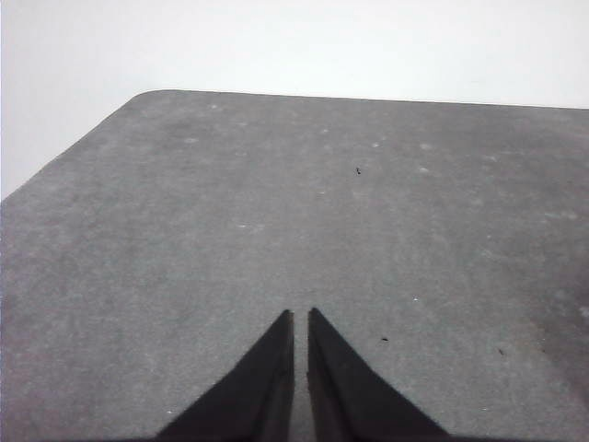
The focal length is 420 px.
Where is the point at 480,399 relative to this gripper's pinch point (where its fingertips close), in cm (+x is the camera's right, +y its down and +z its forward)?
(9.9, 7.0, 11.1)

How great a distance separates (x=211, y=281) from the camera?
0.308m

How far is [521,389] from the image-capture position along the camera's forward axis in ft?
0.789

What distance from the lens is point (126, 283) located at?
0.303 metres

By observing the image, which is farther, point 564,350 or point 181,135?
point 181,135

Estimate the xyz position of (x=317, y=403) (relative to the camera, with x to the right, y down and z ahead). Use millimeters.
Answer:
(4, 45, 102)

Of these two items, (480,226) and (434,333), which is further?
(480,226)

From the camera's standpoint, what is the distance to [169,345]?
0.846ft

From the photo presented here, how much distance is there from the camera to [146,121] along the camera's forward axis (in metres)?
0.584

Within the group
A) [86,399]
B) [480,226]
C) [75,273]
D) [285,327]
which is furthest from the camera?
[480,226]

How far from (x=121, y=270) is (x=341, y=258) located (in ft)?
0.557

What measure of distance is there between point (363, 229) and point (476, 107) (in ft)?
1.414

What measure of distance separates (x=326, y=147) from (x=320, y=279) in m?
0.251

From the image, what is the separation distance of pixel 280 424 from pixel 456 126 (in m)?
0.587

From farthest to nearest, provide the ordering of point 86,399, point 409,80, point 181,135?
point 409,80, point 181,135, point 86,399

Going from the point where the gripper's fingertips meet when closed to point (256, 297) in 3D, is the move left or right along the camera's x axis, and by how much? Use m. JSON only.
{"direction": "left", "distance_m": 0.033}

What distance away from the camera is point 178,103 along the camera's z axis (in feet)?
2.135

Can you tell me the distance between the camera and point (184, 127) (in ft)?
1.858

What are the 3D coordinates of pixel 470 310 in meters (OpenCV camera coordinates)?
(0.118, 0.062, 0.292)

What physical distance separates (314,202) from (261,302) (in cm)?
14.7

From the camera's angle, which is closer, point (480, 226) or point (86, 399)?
point (86, 399)

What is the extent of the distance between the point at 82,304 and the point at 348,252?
19.8cm

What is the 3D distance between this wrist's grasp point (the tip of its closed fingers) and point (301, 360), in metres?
0.140

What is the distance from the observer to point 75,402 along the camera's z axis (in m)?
0.224

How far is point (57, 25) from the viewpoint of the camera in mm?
640

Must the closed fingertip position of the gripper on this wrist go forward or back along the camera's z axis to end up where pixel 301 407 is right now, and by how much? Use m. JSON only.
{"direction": "forward", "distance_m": 0.104}

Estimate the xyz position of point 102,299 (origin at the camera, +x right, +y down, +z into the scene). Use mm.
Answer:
(-137, 54, 289)
